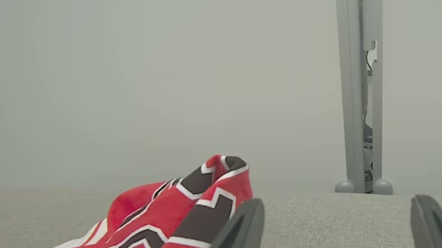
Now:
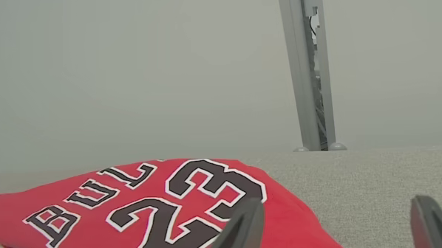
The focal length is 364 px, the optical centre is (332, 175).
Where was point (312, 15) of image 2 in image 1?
[369, 49]
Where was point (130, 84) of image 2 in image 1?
[181, 106]
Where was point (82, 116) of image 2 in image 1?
[132, 133]
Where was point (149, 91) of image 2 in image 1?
[199, 115]
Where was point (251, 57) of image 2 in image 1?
[303, 88]
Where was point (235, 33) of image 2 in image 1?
[290, 63]
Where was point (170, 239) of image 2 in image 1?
out of view
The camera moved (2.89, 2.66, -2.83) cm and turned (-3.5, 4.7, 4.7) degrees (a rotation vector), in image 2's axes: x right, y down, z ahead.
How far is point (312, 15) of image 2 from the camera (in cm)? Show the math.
Match in image 1: (369, 49)
Lens distortion: small
With the camera's turn undone = (369, 49) rotated by (3.5, -4.7, -4.7) degrees = (328, 23)
Parallax in x = 328 − 312 = 16 px
Pixels from centre = 328 − 332 = -4 px
Depth = (focal length × move right − pixels from centre × move ahead) ÷ parallax = (364 × 2.89 − (-4) × (-2.83)) ÷ 16 = (1051.96 − 11.32) ÷ 16 = 1040.64 ÷ 16 = 65.0 cm
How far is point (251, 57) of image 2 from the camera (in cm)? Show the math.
Match in image 1: (303, 88)
Lens distortion: small
With the camera's turn undone = (303, 88) rotated by (3.5, -4.7, -4.7) degrees = (264, 67)
Parallax in x = 264 − 251 = 13 px
Pixels from centre = 264 − 332 = -68 px
Depth = (focal length × move right − pixels from centre × move ahead) ÷ parallax = (364 × 2.89 − (-68) × (-2.83)) ÷ 13 = (1051.96 − 192.44) ÷ 13 = 859.52 ÷ 13 = 66.1 cm
